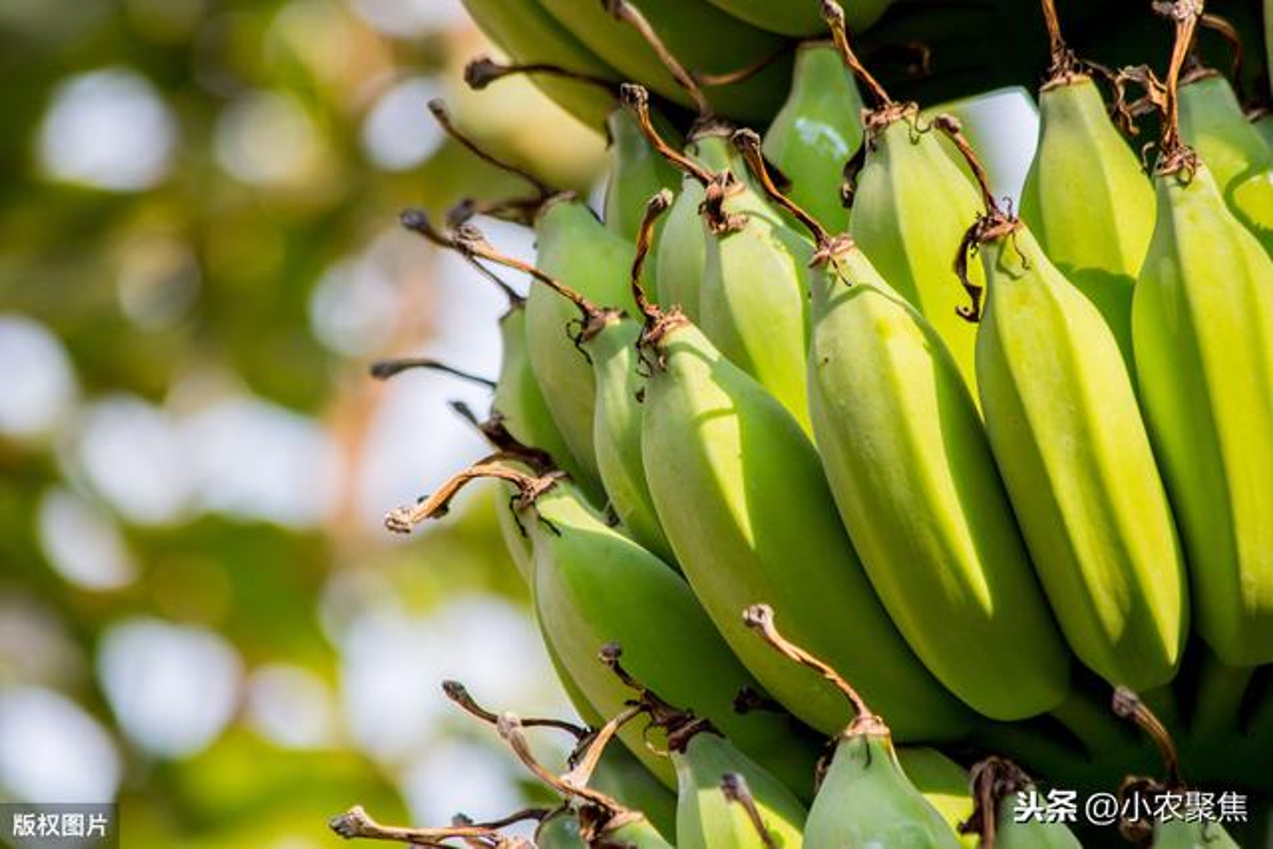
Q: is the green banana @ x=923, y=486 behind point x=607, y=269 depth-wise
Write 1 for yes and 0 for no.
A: 0
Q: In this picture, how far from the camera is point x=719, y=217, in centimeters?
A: 70.0 centimetres
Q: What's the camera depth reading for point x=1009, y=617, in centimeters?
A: 65.5 centimetres
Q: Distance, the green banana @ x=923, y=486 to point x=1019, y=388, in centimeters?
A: 3.1 centimetres
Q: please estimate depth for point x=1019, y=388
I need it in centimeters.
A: 64.5 centimetres
